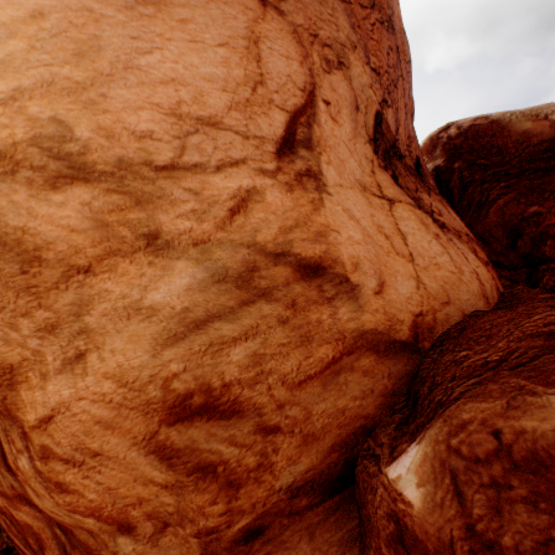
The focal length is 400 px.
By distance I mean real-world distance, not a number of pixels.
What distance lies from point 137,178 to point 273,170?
2.30 meters

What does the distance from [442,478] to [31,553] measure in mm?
9205

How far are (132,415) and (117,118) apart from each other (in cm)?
446

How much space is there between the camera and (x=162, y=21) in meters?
7.06

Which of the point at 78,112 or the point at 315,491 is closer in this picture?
the point at 78,112

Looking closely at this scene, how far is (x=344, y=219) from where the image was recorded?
24.1ft

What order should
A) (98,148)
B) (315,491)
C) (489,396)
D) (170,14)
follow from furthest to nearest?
(170,14) > (315,491) > (98,148) > (489,396)

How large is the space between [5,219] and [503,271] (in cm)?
1910

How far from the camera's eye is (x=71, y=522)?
6.50 metres

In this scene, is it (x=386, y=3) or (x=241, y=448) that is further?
(x=386, y=3)

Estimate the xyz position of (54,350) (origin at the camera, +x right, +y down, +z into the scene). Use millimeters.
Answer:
(-3426, 1138, 5911)

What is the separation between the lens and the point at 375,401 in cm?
667

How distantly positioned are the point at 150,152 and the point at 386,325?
4.81m

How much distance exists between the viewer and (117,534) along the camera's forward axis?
6392 mm

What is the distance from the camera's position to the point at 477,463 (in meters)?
4.78

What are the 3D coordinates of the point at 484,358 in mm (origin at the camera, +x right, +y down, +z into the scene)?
(3147, 1251, 6033)

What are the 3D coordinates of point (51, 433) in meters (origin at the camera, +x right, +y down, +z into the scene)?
(-3.50, 2.44, 5.85)

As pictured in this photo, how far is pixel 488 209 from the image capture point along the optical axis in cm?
1924

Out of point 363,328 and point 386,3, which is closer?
point 363,328

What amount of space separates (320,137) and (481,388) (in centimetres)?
547

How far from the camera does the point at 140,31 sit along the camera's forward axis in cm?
681

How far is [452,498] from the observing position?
194 inches

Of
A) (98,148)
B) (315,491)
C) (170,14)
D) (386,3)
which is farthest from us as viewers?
(386,3)
